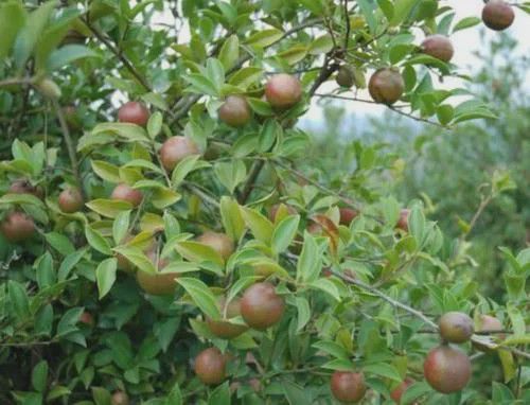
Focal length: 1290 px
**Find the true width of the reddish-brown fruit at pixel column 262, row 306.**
about 36 mm

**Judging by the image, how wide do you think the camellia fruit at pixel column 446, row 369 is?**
about 37 mm

